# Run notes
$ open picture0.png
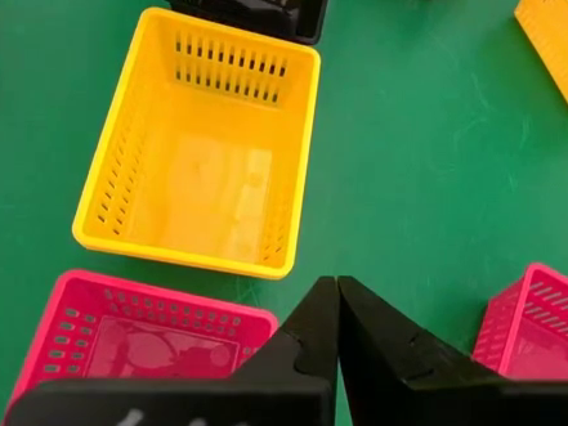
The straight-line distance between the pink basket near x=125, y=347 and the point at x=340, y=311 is 8.0 in.
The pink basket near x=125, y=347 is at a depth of 9.7 in.
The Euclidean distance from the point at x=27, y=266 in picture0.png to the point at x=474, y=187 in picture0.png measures 12.9 in.
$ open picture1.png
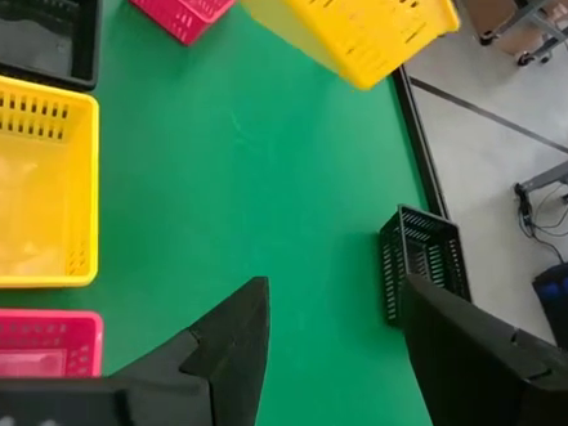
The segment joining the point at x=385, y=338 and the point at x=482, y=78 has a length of 122.5 in.
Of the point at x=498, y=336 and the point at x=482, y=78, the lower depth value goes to the point at x=498, y=336.
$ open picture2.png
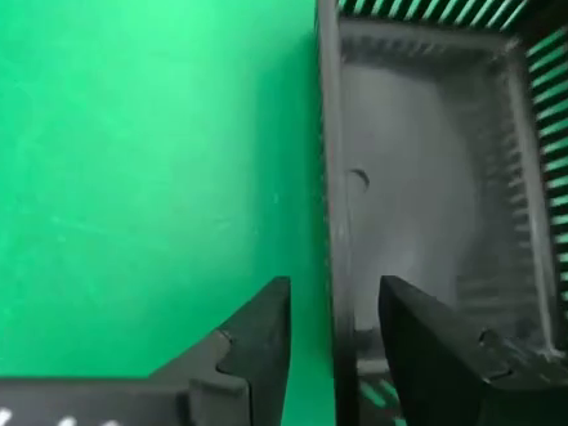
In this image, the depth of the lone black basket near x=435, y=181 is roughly 6.0 in.
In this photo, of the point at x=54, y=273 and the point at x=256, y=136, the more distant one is the point at x=256, y=136.
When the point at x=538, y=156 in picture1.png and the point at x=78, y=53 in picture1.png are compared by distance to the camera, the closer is the point at x=78, y=53 in picture1.png.
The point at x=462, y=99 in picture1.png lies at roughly 107.0 in from the camera.
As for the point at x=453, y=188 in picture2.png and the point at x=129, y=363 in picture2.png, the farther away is the point at x=453, y=188 in picture2.png.
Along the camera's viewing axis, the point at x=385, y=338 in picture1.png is 18.8 in out.
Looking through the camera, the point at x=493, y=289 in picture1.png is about 80.2 in away.
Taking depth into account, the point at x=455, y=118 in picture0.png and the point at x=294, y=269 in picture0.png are 7.7 in apart.
